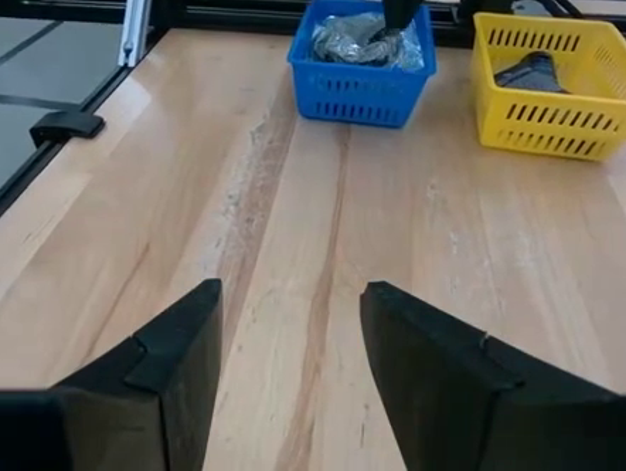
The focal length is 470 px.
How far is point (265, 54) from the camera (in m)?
0.49
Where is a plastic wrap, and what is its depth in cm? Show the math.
Pixel: (351, 39)
Endpoints: (313, 32), (420, 45)
Apparent span = √((420 - 313)² + (45 - 32)²) = 108 px
Actual span ≈ 9.1 cm
Depth = focal length × actual span / apparent span = 470 × 9.1 / 108 = 39.6 cm
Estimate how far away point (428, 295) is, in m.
0.26
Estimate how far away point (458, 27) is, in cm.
49.0
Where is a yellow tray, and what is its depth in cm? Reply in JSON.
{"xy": [575, 125], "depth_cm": 32.4}
